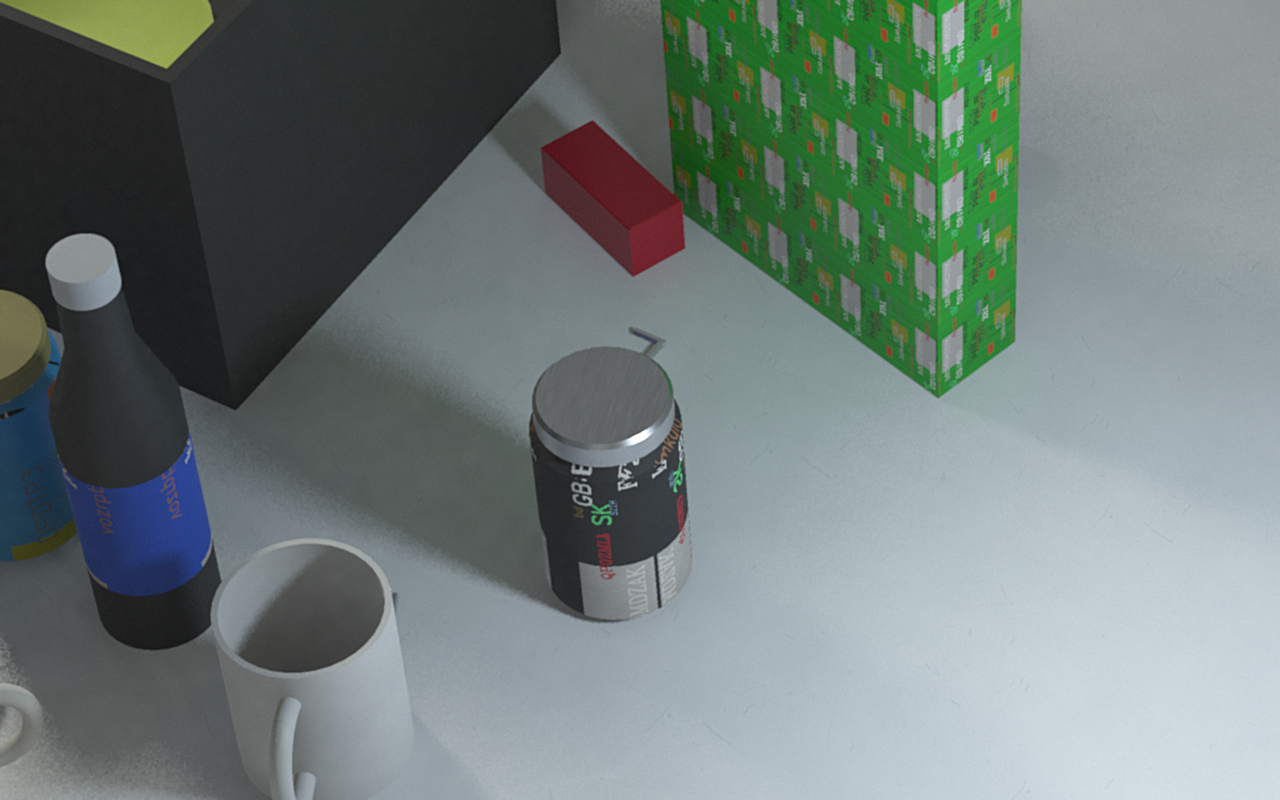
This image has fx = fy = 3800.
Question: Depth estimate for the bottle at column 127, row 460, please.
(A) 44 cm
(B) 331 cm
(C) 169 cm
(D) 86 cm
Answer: C

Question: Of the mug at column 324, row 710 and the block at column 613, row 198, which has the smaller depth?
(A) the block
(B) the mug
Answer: B

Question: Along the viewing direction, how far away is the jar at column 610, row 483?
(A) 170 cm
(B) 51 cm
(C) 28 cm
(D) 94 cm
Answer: A

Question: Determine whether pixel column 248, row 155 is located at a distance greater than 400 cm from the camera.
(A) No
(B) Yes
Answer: A

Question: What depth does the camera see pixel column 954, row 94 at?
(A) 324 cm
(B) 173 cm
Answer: B

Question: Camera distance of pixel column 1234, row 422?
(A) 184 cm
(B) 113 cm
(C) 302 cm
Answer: A

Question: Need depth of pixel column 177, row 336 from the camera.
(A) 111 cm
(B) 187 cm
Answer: B

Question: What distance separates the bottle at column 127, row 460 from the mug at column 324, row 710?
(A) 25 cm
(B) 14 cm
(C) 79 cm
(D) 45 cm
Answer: B

